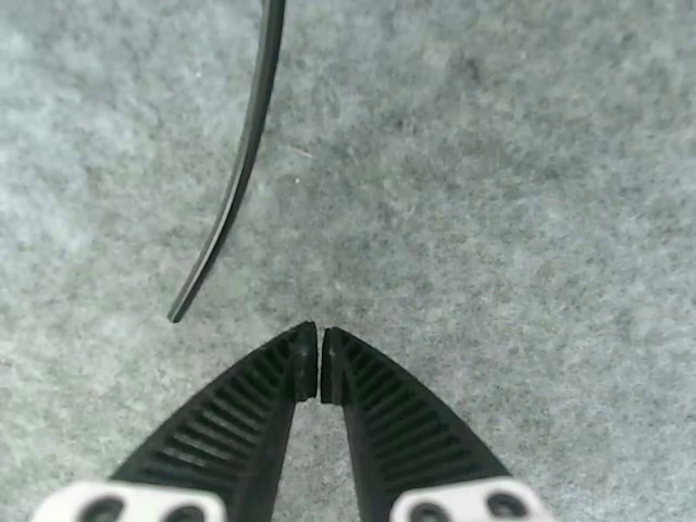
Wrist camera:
### Is the surface at <135, 395> or is the surface at <430, 92> the farther one from the camera? Reply in plain English.
Between the surface at <135, 395> and the surface at <430, 92>, the greater distance from the camera belongs to the surface at <135, 395>.

### Which one is closer to the lens, the surface at <484, 422> or the surface at <295, 140>, in this image? Reply in plain English.
Between the surface at <295, 140> and the surface at <484, 422>, the nearer to the camera turns out to be the surface at <295, 140>.

### How far does the camera sit from the surface at <239, 240>? Round it. Reply in plain English.
From the lens, the surface at <239, 240> is about 12 cm away.

### Tell me the distance from the viewpoint to the surface at <608, 398>. Round it. Reply in plain English.
In camera coordinates, the surface at <608, 398> has a depth of 14 cm.

### Distance from the surface at <484, 422> to the surface at <295, 140>? Round it. Reply in plain English.
The direct distance between the surface at <295, 140> and the surface at <484, 422> works out to 9 cm.

